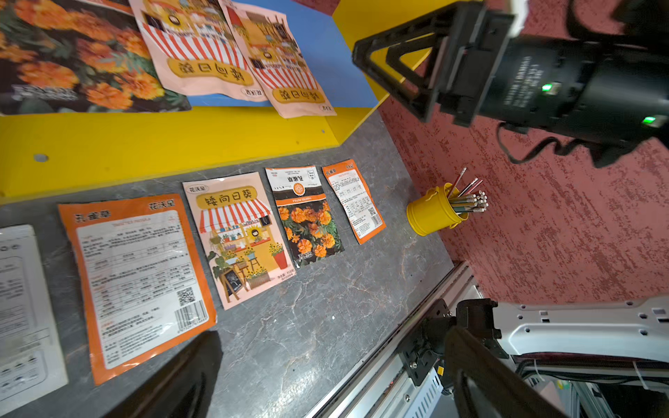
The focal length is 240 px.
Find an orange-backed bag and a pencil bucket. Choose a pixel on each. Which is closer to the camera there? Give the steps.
Orange-backed bag: at (147, 298), depth ≈ 25.9 cm
Pencil bucket: at (430, 214), depth ≈ 58.0 cm
Depths: 25.9 < 58.0
Answer: orange-backed bag
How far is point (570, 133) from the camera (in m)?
0.171
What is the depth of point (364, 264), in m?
0.474
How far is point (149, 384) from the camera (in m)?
0.067
